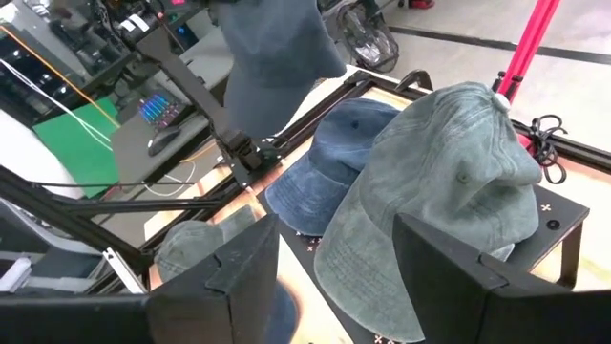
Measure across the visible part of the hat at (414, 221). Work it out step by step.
True size ≈ 20.0 cm
Opposite edges: (333, 300), (512, 129)
Apparent size = √((512 − 333)² + (300 − 129)²) = 248 px
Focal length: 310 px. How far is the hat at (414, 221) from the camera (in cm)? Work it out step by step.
Depth = focal length × true size / apparent size = 310 × 20.0 / 248 = 25.0 cm
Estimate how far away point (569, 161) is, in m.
0.456
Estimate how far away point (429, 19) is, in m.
2.781
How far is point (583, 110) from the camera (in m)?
1.495
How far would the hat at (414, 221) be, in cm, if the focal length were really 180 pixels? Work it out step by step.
Depth = focal length × true size / apparent size = 180 × 20.0 / 248 = 14.5 cm
